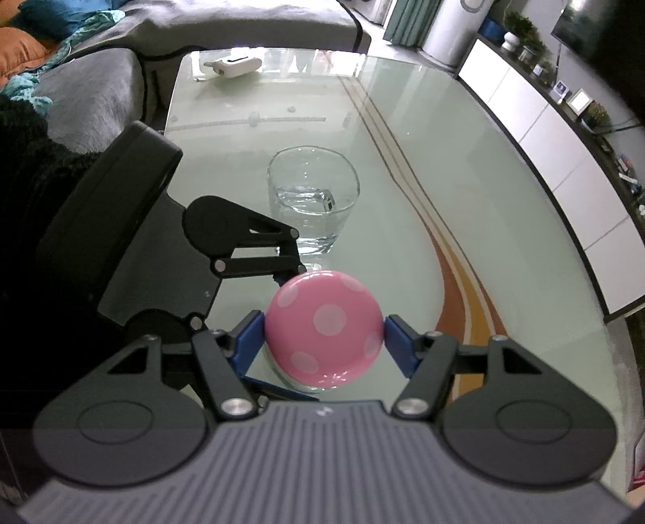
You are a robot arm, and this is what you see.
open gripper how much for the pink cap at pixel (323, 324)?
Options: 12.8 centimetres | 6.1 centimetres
6.1 centimetres
